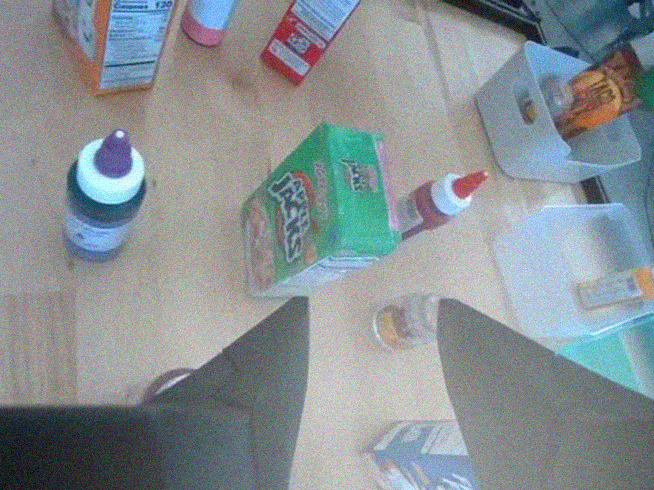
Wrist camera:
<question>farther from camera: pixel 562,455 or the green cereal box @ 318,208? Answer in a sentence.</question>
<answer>In this photo, of pixel 562,455 and the green cereal box @ 318,208, the more distant one is the green cereal box @ 318,208.</answer>
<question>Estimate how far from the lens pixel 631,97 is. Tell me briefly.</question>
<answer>In camera coordinates, pixel 631,97 has a depth of 53.1 cm.</answer>
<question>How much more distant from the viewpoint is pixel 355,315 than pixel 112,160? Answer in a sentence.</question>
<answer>From the camera, pixel 355,315 is more distant than pixel 112,160 by 16.2 cm.</answer>
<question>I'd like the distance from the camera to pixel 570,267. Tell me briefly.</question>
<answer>From the lens, pixel 570,267 is about 52.6 cm away.</answer>
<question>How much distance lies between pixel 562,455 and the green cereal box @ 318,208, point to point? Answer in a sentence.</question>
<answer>Going straight from pixel 562,455 to the green cereal box @ 318,208 covers 19.3 cm.</answer>
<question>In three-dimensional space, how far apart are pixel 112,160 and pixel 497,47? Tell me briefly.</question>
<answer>Between pixel 112,160 and pixel 497,47, the distance is 60.0 cm.</answer>
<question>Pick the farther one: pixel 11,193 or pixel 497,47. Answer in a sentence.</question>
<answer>Of pixel 11,193 and pixel 497,47, the one sitting further away is pixel 497,47.</answer>
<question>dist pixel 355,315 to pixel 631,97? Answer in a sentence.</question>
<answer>The direct distance between pixel 355,315 and pixel 631,97 works out to 46.1 cm.</answer>
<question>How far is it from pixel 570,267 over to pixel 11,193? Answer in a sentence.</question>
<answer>In the real scene, pixel 570,267 and pixel 11,193 are separated by 55.0 cm, point to point.</answer>
